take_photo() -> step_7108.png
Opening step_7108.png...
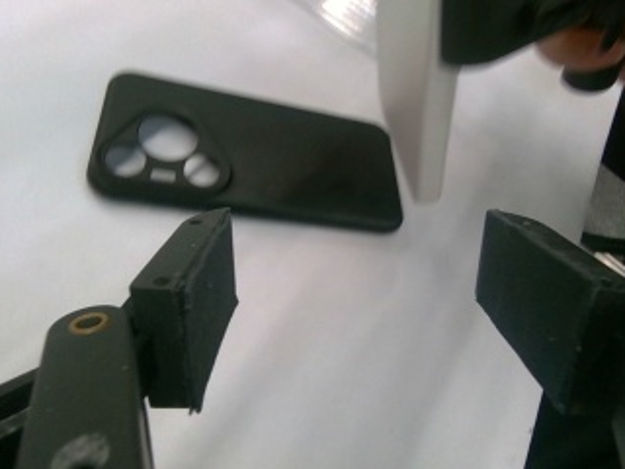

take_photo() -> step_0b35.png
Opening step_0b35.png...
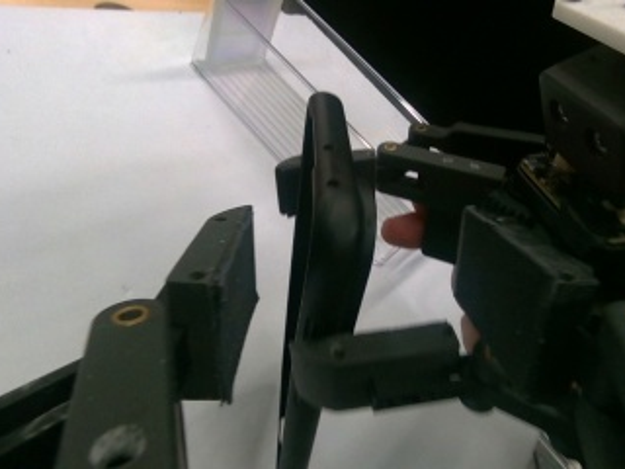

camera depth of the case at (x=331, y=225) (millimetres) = 82
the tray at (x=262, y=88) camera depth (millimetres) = 411
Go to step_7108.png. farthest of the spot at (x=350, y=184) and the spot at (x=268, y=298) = spot at (x=350, y=184)
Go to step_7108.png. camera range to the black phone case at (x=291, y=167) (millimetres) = 231
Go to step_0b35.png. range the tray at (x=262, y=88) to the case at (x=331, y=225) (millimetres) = 361
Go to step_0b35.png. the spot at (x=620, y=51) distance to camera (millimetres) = 116
